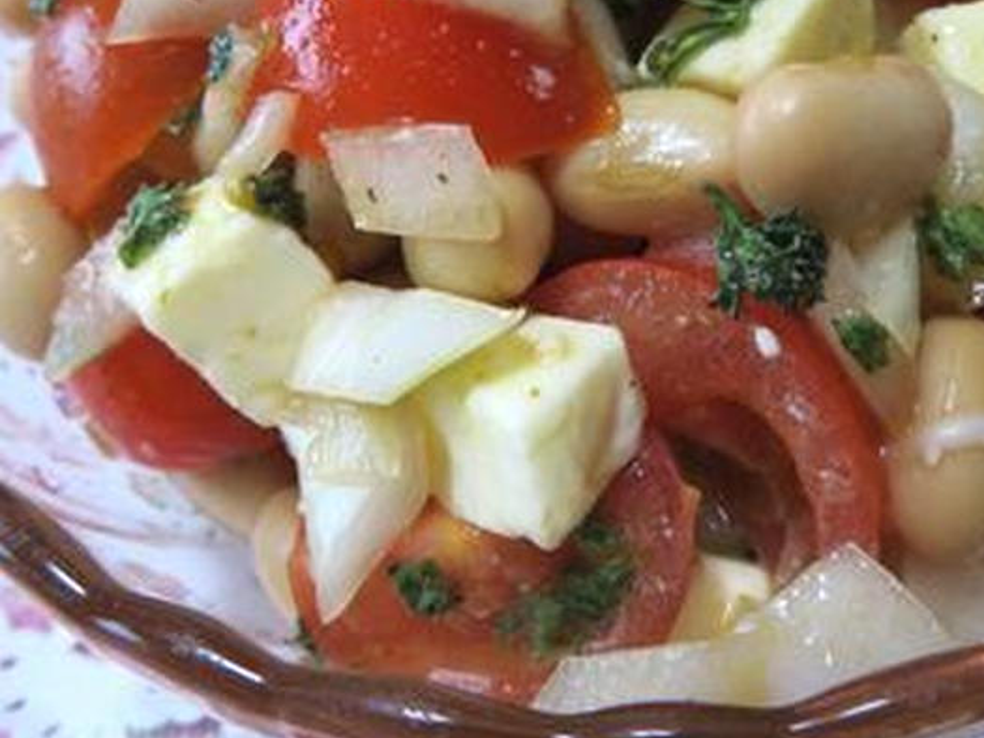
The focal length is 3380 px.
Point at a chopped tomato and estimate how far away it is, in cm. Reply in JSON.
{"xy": [505, 581], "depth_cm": 18.6}
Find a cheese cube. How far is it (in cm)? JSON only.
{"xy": [229, 298], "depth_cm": 19.0}
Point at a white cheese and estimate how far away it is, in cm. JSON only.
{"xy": [533, 428], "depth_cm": 18.1}
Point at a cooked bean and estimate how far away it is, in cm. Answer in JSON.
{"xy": [962, 442], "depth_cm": 18.6}
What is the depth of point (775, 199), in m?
0.188
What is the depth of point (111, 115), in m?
0.206
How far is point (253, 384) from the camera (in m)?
0.191
